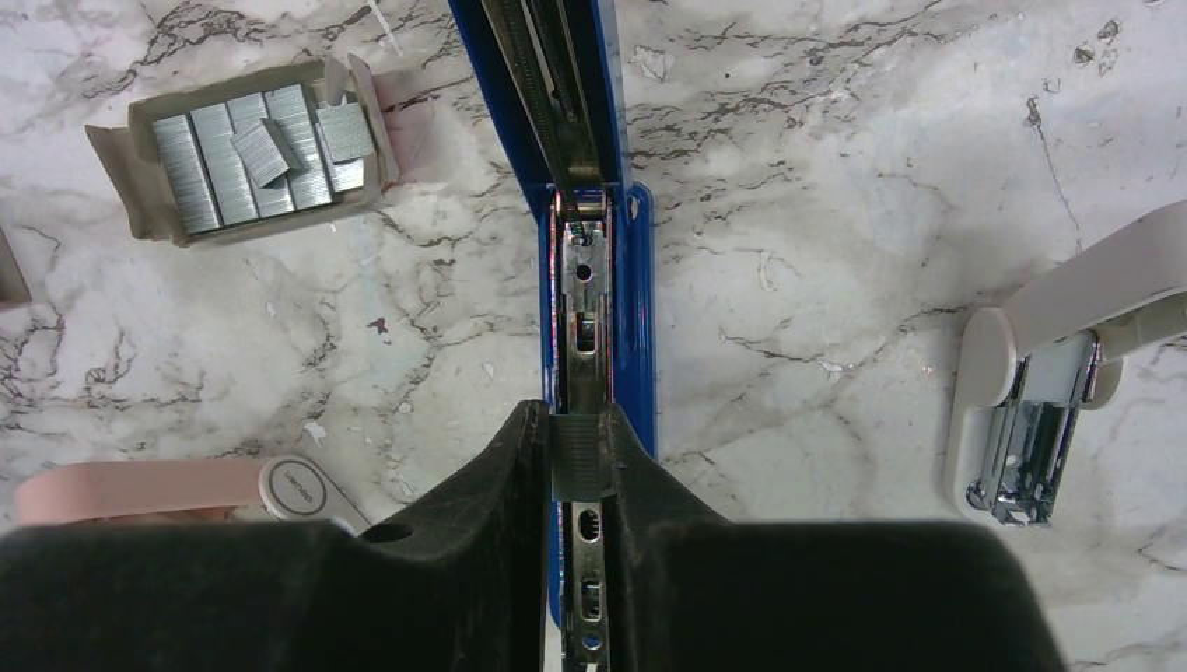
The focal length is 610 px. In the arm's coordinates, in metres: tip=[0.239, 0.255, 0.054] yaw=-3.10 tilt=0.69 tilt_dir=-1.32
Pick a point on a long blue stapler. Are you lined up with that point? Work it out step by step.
Long blue stapler: at (634, 322)
Going straight down, the gripper lands at: (582, 406)
Gap right in the picture ≈ 0.011 m
Gap up in the picture ≈ 0.018 m
Picture right, in the arm's axes = (cos(yaw), sin(yaw)) = (cos(-3.10), sin(-3.10)) = (-0.999, -0.042)
Picture up, in the arm's axes = (-sin(yaw), cos(yaw)) = (0.042, -0.999)
Move = gap right × picture right + gap up × picture up = 0.011 × (-0.999, -0.042) + 0.018 × (0.042, -0.999) = (-0.010, -0.018) m
Goal = tip + move = (0.239, 0.255) + (-0.010, -0.018) = (0.229, 0.237) m
Length of the move = √((-0.010)² + (-0.018)²) = 0.021 m
Lined up (within 0.02 m)? 0.021 ≥ 0.02, so no
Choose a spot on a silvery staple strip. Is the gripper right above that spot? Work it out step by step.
Silvery staple strip: at (578, 461)
Going straight down, the gripper lands at: (582, 406)
Gap right in the picture ≈ -0.001 m
Gap up in the picture ≈ -0.013 m
Picture right, in the arm's axes = (cos(yaw), sin(yaw)) = (cos(-3.10), sin(-3.10)) = (-0.999, -0.042)
Picture up, in the arm's axes = (-sin(yaw), cos(yaw)) = (0.042, -0.999)
Move = gap right × picture right + gap up × picture up = -0.001 × (-0.999, -0.042) + (-0.013) × (0.042, -0.999) = (0.000, 0.013) m
Goal = tip + move = (0.239, 0.255) + (0.000, 0.013) = (0.239, 0.268) m
Length of the move = √(0.000² + 0.013²) = 0.013 m
Lined up (within 0.02 m)? 0.013 < 0.02, so yes
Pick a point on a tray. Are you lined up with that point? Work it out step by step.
Tray: at (115, 175)
Going straight down, the gripper lands at: (582, 406)
Gap right in the picture ≈ -0.136 m
Gap up in the picture ≈ 0.061 m
Picture right, in the arm's axes = (cos(yaw), sin(yaw)) = (cos(-3.10), sin(-3.10)) = (-0.999, -0.042)
Picture up, in the arm's axes = (-sin(yaw), cos(yaw)) = (0.042, -0.999)
Move = gap right × picture right + gap up × picture up = -0.136 × (-0.999, -0.042) + 0.061 × (0.042, -0.999) = (0.138, -0.055) m
Goal = tip + move = (0.239, 0.255) + (0.138, -0.055) = (0.377, 0.200) m
Length of the move = √(0.138² + (-0.055)²) = 0.149 m
Lined up (within 0.02 m)? 0.149 ≥ 0.02, so no
